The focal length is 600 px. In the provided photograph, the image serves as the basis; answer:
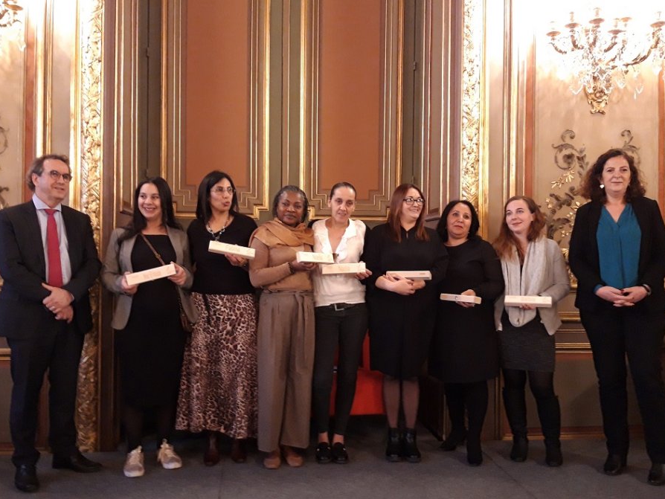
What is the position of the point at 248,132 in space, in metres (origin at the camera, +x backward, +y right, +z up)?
(-4.35, -0.61, 0.85)

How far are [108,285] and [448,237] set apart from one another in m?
1.85

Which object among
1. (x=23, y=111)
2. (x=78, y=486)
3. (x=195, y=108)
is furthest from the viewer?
(x=195, y=108)

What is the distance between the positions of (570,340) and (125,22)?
131 inches

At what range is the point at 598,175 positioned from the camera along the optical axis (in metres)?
3.19

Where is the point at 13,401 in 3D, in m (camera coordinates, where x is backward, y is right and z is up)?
(-2.83, -1.53, -0.73)

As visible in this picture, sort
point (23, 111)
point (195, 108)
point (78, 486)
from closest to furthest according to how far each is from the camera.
point (78, 486), point (23, 111), point (195, 108)

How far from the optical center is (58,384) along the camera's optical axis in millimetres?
2962

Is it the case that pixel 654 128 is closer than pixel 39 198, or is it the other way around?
pixel 39 198

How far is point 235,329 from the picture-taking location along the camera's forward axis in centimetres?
312

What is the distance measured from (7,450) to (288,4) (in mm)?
3450

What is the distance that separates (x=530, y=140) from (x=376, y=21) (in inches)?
60.9

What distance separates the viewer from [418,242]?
3.20m

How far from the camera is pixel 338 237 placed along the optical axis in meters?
3.24

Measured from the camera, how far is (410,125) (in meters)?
4.44

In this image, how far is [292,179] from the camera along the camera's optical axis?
4421 millimetres

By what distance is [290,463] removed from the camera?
3.11 meters

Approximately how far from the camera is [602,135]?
3.83m

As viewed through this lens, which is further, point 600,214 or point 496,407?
point 496,407

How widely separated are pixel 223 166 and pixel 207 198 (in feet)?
4.05

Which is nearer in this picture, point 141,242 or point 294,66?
point 141,242

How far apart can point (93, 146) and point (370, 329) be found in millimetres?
1876

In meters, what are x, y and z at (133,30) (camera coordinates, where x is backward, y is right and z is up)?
(-3.59, -1.20, 1.32)
